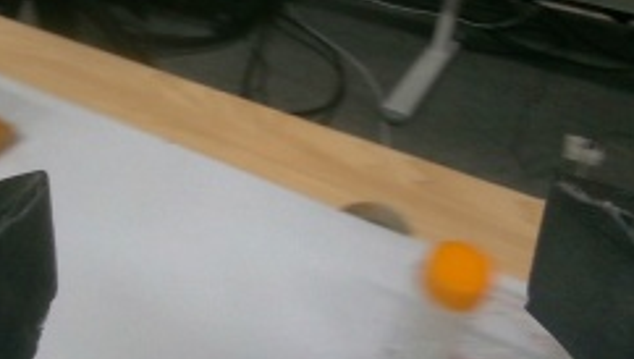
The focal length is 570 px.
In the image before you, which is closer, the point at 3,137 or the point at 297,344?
the point at 297,344

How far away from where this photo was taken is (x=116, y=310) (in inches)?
11.60

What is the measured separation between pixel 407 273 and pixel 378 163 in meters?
0.118

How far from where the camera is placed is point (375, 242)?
34.9 centimetres

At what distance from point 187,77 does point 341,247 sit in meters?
1.319

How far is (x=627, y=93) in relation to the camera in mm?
1662

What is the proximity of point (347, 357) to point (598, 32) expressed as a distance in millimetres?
1900

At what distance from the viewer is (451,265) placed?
0.604 feet

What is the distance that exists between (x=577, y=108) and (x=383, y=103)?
502 millimetres

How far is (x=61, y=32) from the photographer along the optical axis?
156.0 centimetres

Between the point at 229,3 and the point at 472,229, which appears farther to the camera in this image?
the point at 229,3

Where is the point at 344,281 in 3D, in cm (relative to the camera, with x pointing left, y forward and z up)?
(-1.4, 32.5, -5.7)

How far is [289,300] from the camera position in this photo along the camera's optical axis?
312 mm

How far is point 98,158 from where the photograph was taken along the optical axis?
37.9 centimetres

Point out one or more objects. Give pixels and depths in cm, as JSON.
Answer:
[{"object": "orange-capped tube", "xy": [457, 276], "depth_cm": 18.2}]

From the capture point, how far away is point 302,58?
167.9 centimetres

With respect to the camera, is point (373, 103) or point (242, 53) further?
point (242, 53)

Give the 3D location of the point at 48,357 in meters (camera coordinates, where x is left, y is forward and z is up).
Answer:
(0.134, 0.270, -0.090)
